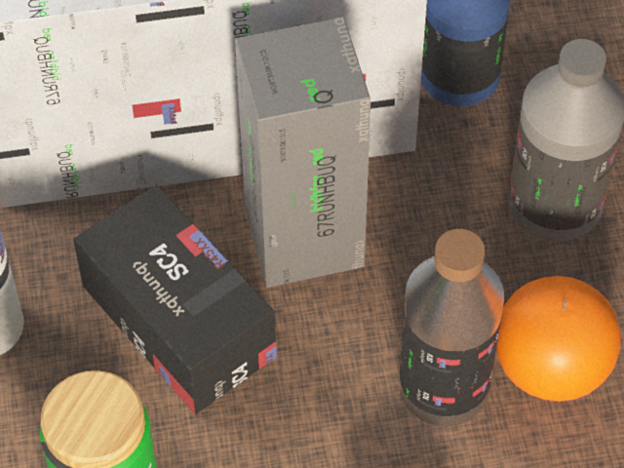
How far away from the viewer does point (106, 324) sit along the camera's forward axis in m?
1.342

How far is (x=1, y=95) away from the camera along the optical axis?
1.283 m

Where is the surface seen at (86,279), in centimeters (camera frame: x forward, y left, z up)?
(133.8, 15.7, -3.2)

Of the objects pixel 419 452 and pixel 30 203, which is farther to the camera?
pixel 30 203

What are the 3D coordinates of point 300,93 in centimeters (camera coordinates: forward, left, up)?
(119.7, 0.7, 8.8)

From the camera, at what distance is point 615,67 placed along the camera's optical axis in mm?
1461

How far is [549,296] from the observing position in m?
1.265

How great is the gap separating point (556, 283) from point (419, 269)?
11.6cm

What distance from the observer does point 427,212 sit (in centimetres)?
139.2

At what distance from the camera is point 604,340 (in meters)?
1.259

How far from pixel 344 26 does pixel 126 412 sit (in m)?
0.282

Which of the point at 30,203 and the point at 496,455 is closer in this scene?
the point at 496,455

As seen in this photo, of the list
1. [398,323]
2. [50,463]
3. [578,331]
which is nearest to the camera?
[50,463]

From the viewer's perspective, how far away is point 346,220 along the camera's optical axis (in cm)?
130.8

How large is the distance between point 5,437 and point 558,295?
383mm

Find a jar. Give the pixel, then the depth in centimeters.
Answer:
[96, 424], 115.7 centimeters

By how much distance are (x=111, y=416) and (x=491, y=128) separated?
41.8 cm

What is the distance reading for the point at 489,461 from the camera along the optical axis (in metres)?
1.285
